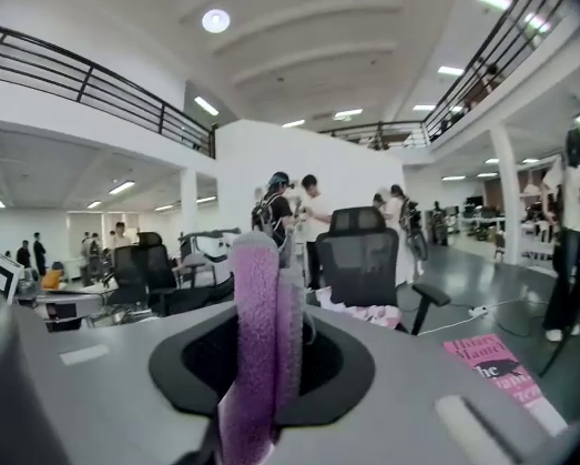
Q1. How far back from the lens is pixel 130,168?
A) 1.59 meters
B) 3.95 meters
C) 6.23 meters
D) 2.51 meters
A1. D) 2.51 meters

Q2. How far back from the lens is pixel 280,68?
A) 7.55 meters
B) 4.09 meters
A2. B) 4.09 meters

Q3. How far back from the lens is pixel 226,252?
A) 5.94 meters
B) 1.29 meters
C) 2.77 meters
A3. C) 2.77 meters

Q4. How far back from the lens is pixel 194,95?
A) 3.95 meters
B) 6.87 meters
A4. A) 3.95 meters

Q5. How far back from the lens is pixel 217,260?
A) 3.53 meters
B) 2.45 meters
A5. B) 2.45 meters

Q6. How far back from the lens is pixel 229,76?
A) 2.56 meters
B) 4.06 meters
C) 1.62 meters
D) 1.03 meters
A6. B) 4.06 meters

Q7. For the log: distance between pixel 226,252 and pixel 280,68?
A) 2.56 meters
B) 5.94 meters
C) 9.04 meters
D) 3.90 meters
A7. B) 5.94 meters

